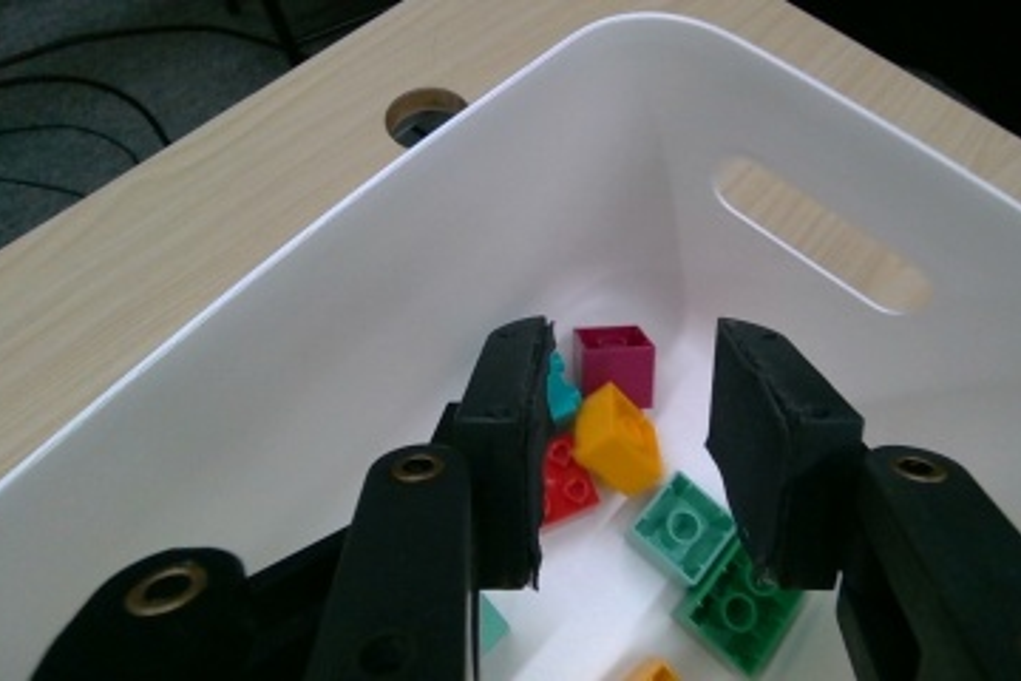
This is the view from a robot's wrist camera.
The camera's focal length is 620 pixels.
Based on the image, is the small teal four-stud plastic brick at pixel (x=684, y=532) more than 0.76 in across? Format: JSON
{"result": true}

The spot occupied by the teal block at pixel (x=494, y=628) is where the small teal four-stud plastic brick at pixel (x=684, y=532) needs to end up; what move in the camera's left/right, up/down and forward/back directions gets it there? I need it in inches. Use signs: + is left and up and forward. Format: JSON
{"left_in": 2.8, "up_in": -0.9, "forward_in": -1.3}

